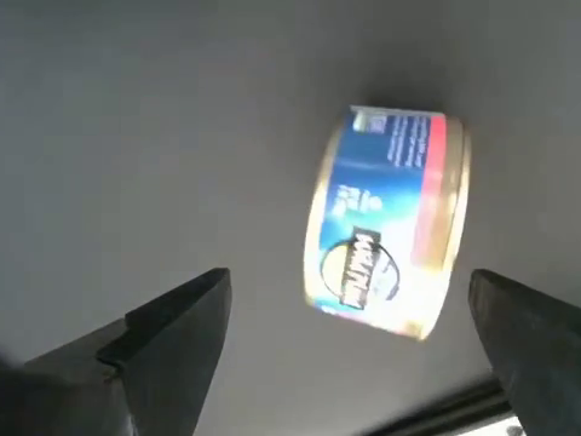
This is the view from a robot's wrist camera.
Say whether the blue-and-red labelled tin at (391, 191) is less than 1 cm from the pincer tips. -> no
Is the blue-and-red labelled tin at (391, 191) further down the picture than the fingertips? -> no
